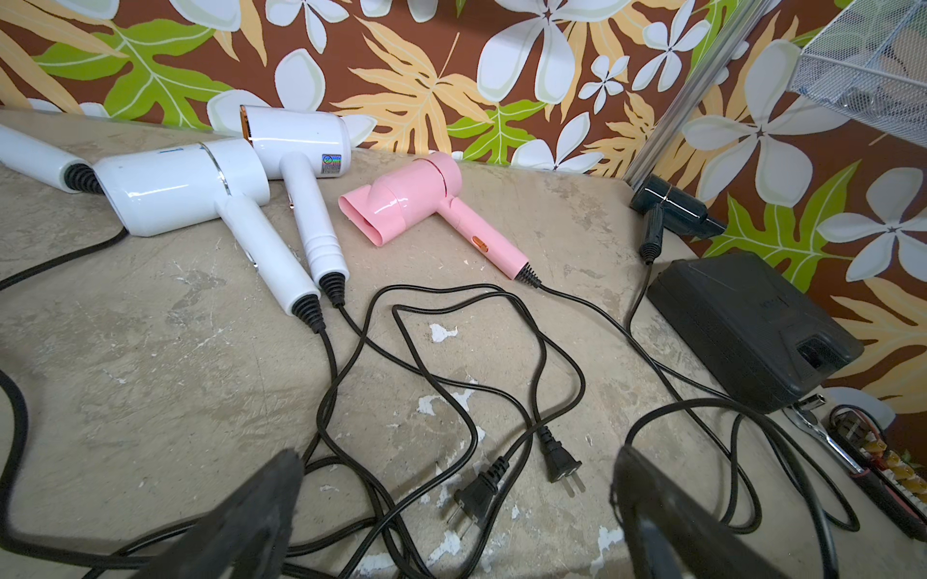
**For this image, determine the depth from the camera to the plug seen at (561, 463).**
It's 270 mm away.

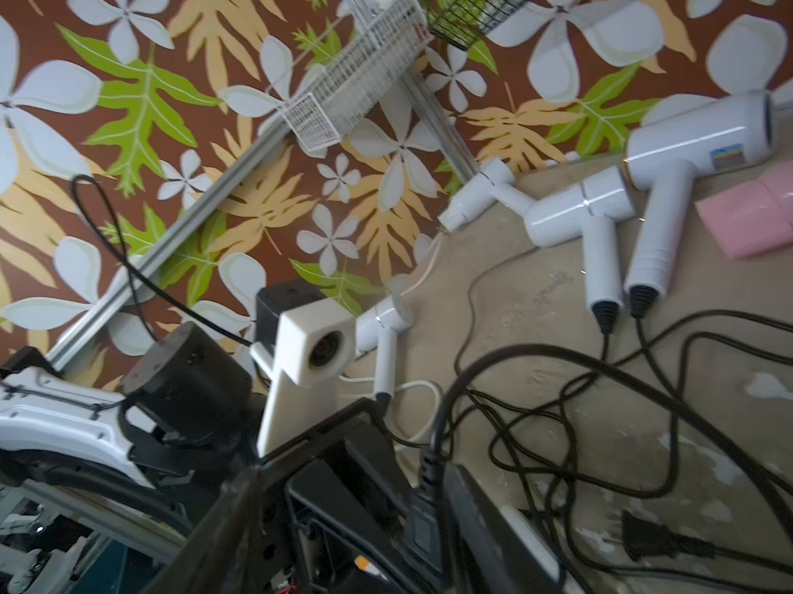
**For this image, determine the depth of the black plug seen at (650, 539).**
It's 230 mm away.

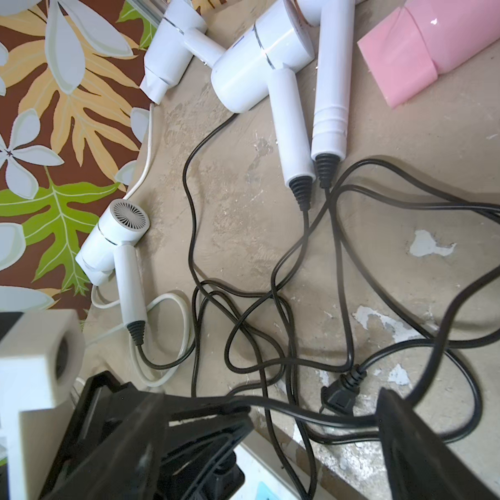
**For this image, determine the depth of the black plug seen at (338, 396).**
It's 231 mm away.

